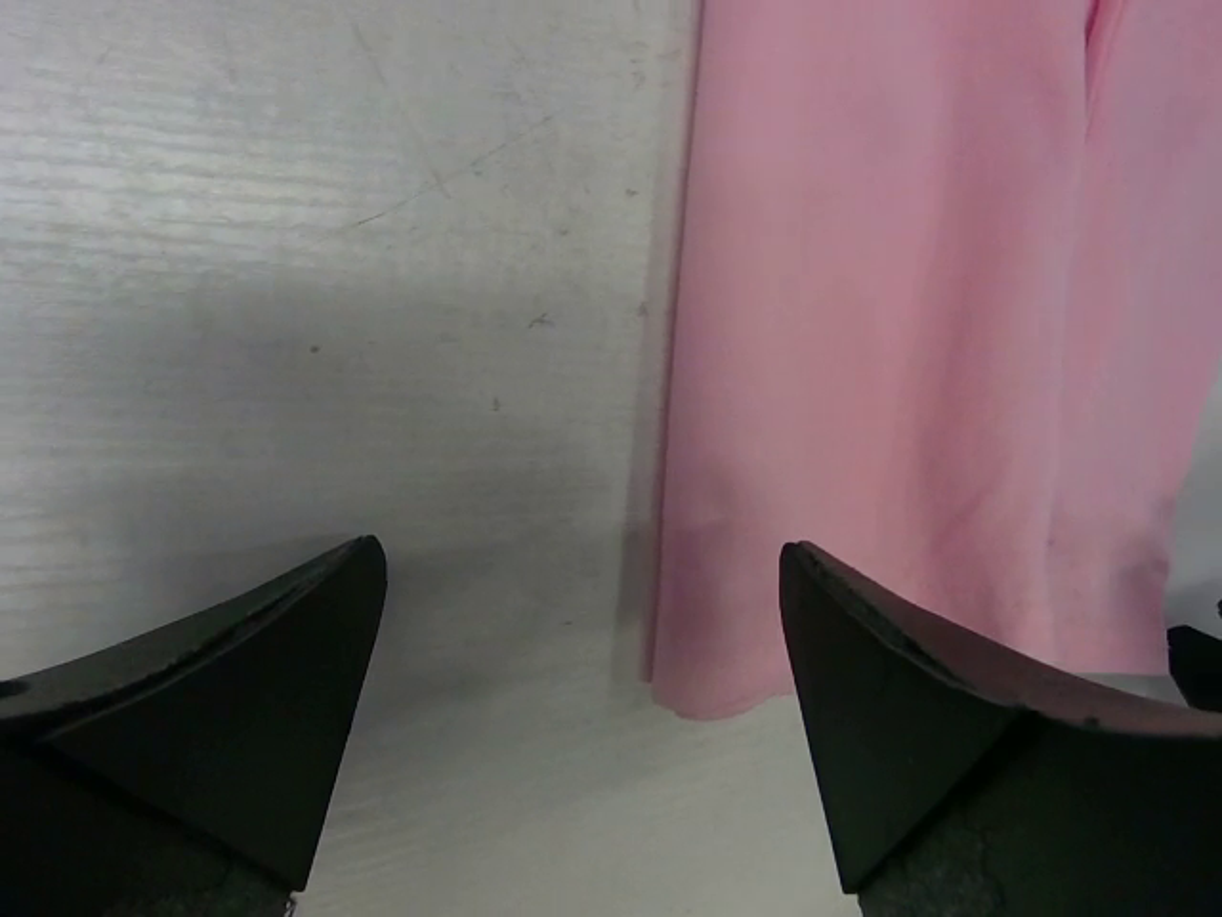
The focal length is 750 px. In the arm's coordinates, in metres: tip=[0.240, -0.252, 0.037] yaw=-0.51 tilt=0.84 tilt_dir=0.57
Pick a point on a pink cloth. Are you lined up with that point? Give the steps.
Pink cloth: pixel (948, 323)
Spot straight below the gripper: (542, 529)
Error right in the image ≈ 0.119 m
Error up in the image ≈ 0.047 m
Image right, in the arm's axes = (cos(yaw), sin(yaw)) = (cos(-0.51), sin(-0.51)) = (0.873, -0.488)
Image up, in the arm's axes = (-sin(yaw), cos(yaw)) = (0.488, 0.873)
Move = error right × image right + error up × image up = 0.119 × (0.873, -0.488) + 0.047 × (0.488, 0.873) = (0.127, -0.017) m
Target = tip + move = (0.240, -0.252) + (0.127, -0.017) = (0.367, -0.269) m
Distance to move = √(0.127² + (-0.017)²) = 0.128 m
Lined up (within 0.02 m)? 0.128 ≥ 0.02, so no
